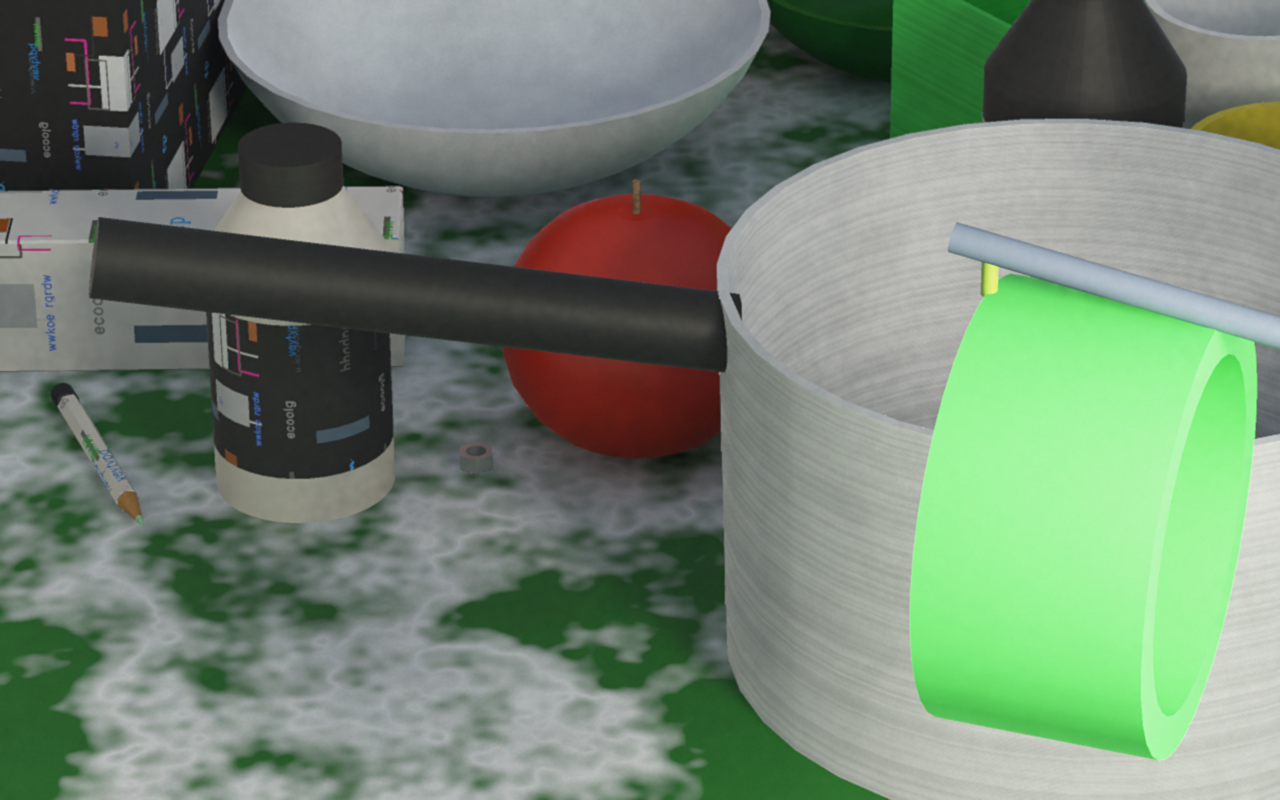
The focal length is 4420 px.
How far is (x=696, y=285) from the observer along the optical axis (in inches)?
51.08

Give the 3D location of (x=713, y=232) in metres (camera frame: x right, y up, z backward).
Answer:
(0.022, 0.050, -1.314)

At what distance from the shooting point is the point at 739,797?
1.177 meters

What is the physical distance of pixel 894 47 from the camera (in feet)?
4.792

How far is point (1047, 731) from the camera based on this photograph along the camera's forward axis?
35.66 inches

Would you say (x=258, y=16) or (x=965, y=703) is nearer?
(x=965, y=703)

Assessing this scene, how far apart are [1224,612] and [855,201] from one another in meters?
0.335

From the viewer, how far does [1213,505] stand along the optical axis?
94.9 cm

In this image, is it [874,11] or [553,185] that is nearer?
[553,185]

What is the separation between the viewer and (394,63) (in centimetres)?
157.0

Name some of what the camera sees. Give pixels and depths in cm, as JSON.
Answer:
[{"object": "nut", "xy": [476, 458], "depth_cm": 132.9}]

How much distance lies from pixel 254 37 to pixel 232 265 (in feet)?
1.264

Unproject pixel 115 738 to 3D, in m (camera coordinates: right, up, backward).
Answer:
(-0.143, -0.092, -1.204)

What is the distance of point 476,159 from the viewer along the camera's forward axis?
1.442 metres

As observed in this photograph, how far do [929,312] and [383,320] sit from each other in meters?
0.201

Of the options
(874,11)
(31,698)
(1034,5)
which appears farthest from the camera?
(874,11)

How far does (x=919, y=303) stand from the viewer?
4.243 feet
